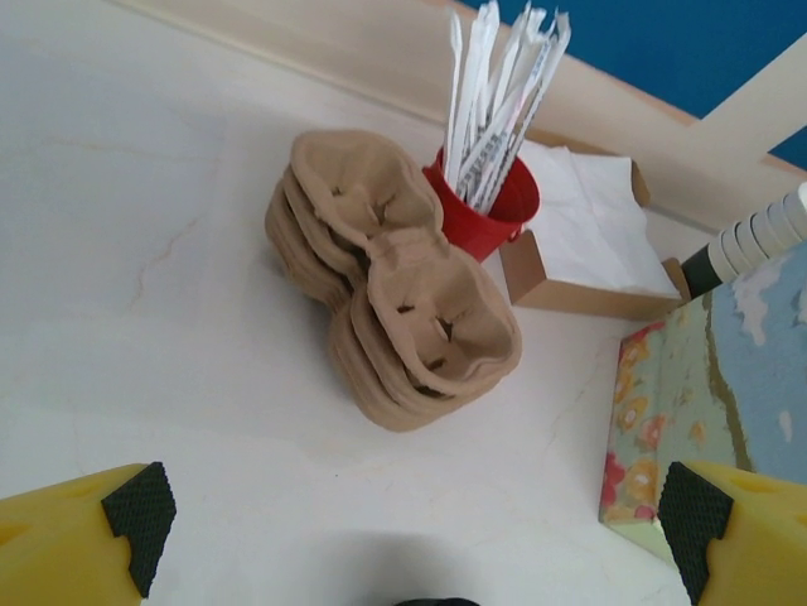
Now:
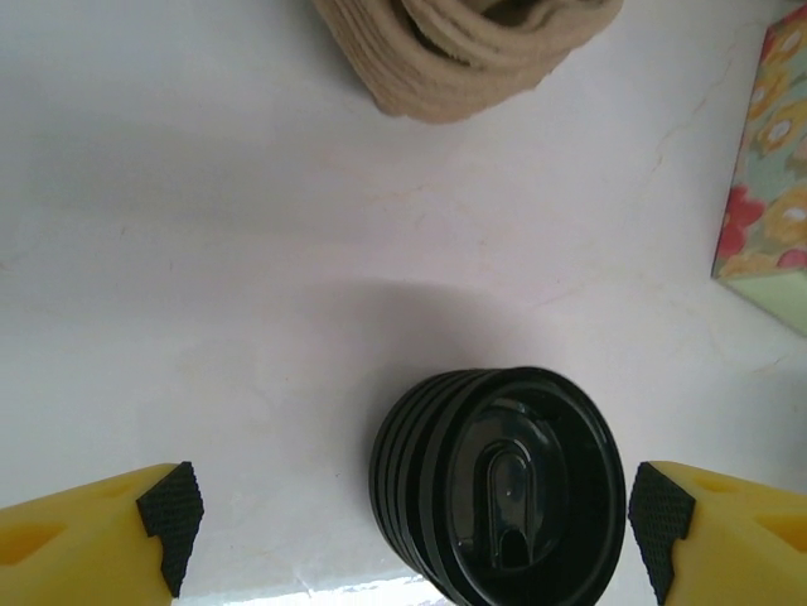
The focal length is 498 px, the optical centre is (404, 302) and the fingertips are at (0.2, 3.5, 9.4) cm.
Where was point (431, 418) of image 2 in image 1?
out of view
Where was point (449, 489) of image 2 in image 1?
out of view
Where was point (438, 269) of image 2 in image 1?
[401, 521]
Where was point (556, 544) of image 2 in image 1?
out of view
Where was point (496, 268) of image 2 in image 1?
[442, 518]
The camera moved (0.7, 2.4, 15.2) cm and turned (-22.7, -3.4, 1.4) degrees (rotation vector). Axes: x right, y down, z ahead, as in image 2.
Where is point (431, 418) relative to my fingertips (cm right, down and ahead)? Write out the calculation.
Match in image 1: out of view, so can't triangulate
Depth ≈ 18.8 cm
Right of the camera = (x - centre x) × depth / focal length = (431 - 404) × 18.8 / 498 = 1.0 cm
Down from the camera = (y - centre y) × depth / focal length = (418 - 302) × 18.8 / 498 = 4.4 cm
Offset = (right, down, depth) - fingertips = (1.0, 4.4, 18.8) - (0.2, 3.5, 9.4) = (0.8, 0.9, 9.4) cm
If I closed now, would that point be between the fingertips? no
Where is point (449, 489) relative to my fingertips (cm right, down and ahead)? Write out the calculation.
Match in image 1: out of view, so can't triangulate
Depth ≈ 17.0 cm
Right of the camera = (x - centre x) × depth / focal length = (449 - 404) × 17.0 / 498 = 1.5 cm
Down from the camera = (y - centre y) × depth / focal length = (489 - 302) × 17.0 / 498 = 6.4 cm
Offset = (right, down, depth) - fingertips = (1.5, 6.4, 17.0) - (0.2, 3.5, 9.4) = (1.3, 2.9, 7.6) cm
If I closed now, would that point be between the fingertips? no
